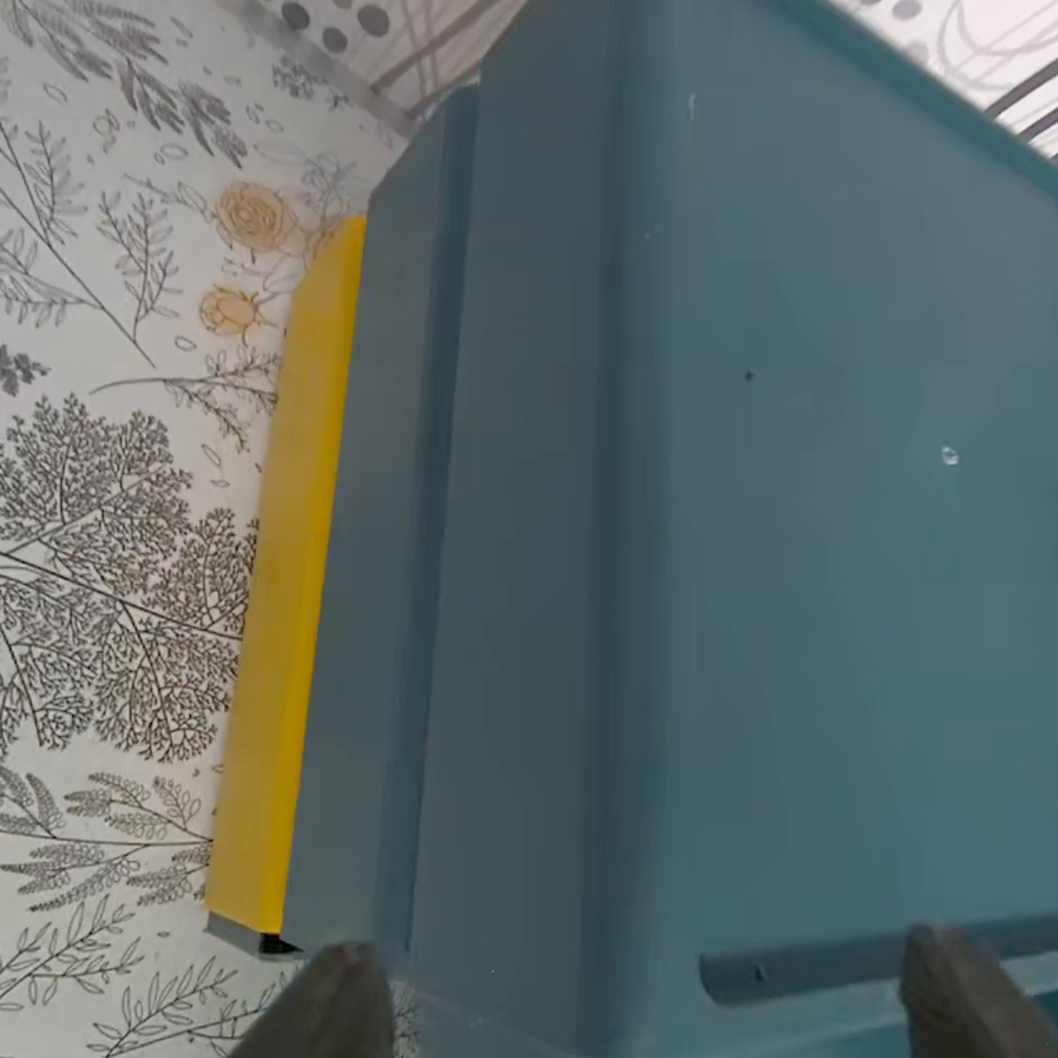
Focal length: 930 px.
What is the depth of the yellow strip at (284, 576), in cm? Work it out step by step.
Actual size ~ 19.9 cm
Edge pixels: (241, 926), (326, 247)
Size in the image = sqrt((326 - 241)**2 + (926 - 247)**2) = 684 px
Distance from the camera = focal length * actual size / size in the image = 930 * 19.9 / 684 = 27.1 cm
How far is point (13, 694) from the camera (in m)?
0.277
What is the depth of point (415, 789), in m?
0.195
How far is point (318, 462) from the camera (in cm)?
28.1
